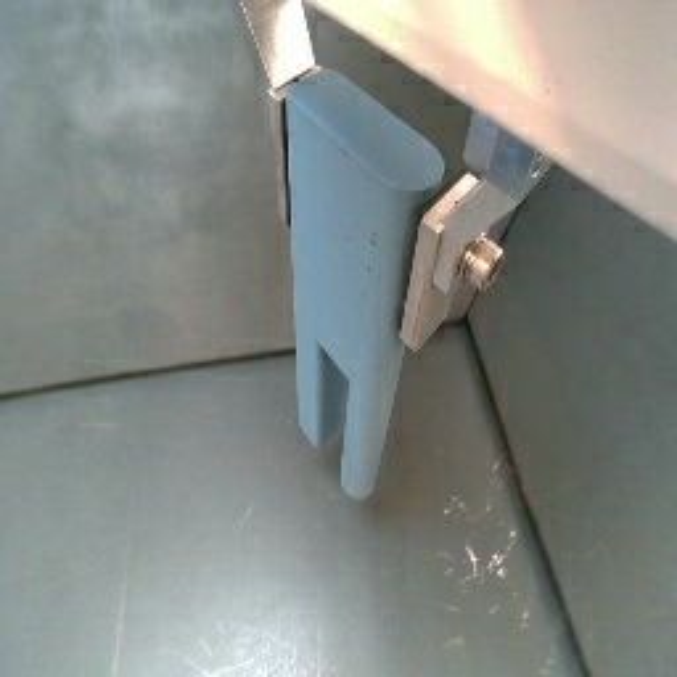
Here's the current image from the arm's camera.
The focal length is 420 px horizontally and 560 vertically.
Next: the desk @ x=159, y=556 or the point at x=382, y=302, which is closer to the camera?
the point at x=382, y=302
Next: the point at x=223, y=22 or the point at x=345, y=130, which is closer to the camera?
the point at x=345, y=130
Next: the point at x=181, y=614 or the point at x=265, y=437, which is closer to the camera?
the point at x=181, y=614
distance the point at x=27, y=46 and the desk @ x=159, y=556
26.5 cm
